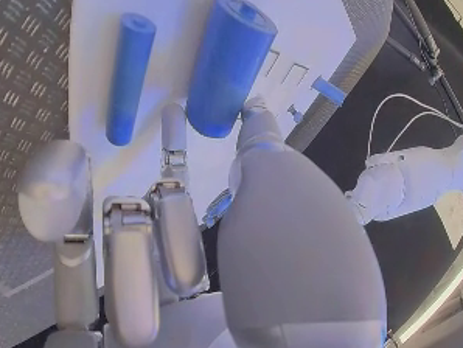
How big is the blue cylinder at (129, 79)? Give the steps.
Physical size ≈ 5.0 cm
Endpoints: (120, 145), (139, 15)
Size in the image = √((139 - 120)² + (145 - 15)²) = 131 px
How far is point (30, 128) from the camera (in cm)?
7.5
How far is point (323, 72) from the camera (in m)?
0.269
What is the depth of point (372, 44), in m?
0.375
